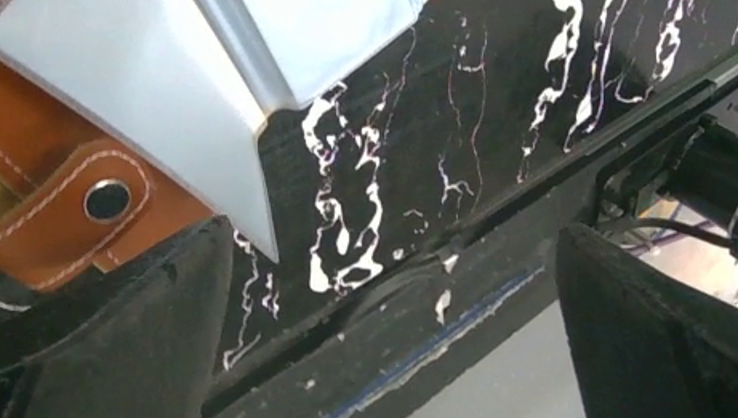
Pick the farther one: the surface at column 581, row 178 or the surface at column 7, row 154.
surface at column 581, row 178
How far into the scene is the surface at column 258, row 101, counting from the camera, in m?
0.217
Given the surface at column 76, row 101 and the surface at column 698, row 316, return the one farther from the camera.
surface at column 76, row 101
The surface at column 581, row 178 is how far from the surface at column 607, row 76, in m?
0.076
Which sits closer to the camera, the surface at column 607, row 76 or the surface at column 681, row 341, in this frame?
surface at column 681, row 341
